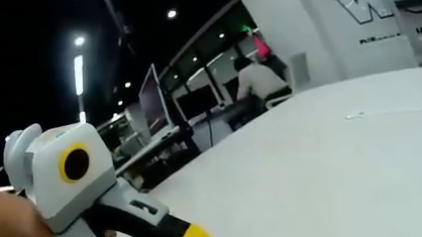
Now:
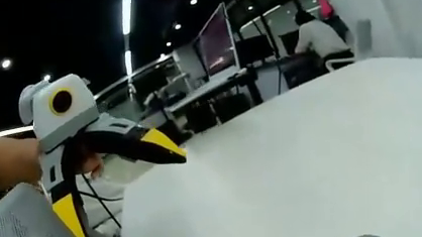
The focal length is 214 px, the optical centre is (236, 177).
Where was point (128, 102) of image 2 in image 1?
hidden
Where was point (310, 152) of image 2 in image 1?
[222, 198]
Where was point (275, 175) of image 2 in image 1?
hidden
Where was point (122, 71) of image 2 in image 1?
hidden
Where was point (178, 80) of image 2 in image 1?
[131, 139]
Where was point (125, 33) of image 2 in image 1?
[78, 94]
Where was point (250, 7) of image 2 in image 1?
[195, 58]
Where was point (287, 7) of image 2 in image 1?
[229, 53]
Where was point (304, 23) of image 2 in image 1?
[242, 69]
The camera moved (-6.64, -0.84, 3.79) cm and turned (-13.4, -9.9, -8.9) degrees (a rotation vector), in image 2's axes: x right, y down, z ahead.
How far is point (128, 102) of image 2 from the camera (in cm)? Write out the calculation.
Same point in image 1: hidden, so can't triangulate
Estimated depth: about 392.5 cm
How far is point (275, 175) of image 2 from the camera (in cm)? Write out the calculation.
Same point in image 1: hidden, so can't triangulate
Estimated depth: about 26.6 cm
